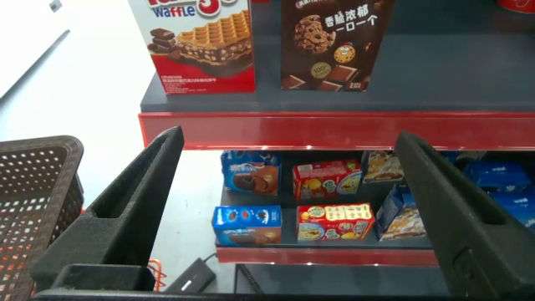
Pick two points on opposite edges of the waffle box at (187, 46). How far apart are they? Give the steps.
Real span ≈ 10.3 cm
Endpoints: (146, 47), (252, 45)
Apparent span = √((252 - 146)² + (47 - 45)²) = 106 px
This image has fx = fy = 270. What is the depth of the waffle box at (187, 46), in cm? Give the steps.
Depth = focal length · real span / apparent span = 270 · 10.3 / 106 = 26.2 cm
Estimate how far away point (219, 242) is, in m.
0.595
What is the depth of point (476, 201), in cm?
8.6
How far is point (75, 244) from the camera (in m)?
0.070
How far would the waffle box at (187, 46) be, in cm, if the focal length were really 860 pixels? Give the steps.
Depth = focal length · real span / apparent span = 860 · 10.3 / 106 = 83.6 cm
